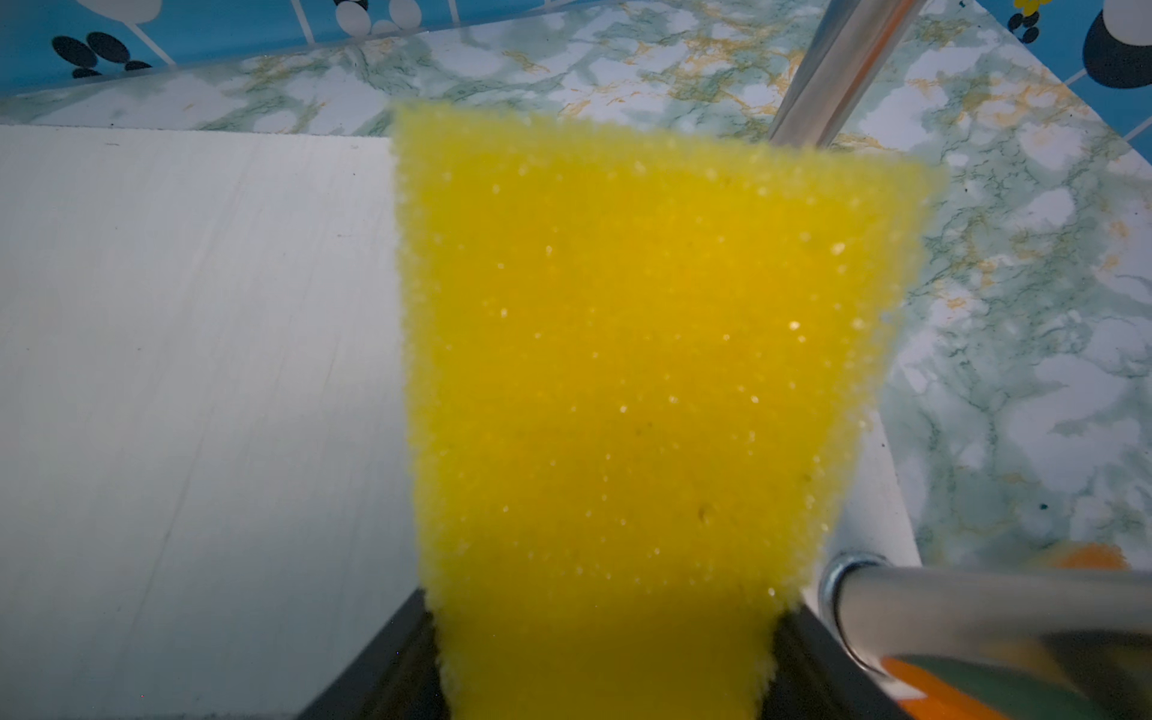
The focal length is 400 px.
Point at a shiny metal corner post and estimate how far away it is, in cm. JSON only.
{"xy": [861, 28], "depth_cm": 12.3}
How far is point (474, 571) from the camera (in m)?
0.069
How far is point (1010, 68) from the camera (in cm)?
33.8
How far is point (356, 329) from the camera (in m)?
0.150
